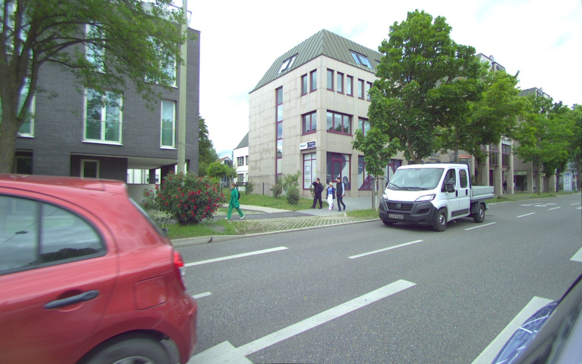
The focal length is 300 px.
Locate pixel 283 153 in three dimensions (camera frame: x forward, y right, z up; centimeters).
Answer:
(2789, -33, 221)

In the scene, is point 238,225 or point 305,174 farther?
point 305,174

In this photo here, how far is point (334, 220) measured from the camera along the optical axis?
11.1 metres

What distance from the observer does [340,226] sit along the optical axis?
9961 millimetres

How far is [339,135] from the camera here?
81.9 ft

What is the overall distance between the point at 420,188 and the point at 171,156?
43.1 ft

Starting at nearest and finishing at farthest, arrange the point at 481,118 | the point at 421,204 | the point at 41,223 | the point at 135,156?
the point at 41,223 → the point at 421,204 → the point at 135,156 → the point at 481,118

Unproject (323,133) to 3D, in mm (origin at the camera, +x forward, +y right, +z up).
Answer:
(23720, 2857, 3384)

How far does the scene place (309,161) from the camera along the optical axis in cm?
2544

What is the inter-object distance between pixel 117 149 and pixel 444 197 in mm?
15038

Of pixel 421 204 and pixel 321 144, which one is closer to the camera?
pixel 421 204

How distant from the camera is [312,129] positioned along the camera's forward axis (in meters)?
25.2

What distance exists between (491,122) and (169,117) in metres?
22.5

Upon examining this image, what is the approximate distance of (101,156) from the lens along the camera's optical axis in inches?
641

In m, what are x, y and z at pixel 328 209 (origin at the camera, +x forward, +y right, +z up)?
(16.81, 2.29, -1.65)

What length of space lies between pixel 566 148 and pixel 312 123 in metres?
34.0

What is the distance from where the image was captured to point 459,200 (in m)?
10.1

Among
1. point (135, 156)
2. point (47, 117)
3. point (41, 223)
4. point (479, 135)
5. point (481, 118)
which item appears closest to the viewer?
point (41, 223)

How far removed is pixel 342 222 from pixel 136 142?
38.8ft

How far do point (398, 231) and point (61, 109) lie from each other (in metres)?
15.6

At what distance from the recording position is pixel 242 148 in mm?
59315

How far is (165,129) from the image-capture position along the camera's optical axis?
17114 millimetres

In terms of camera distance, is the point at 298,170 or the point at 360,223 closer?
the point at 360,223
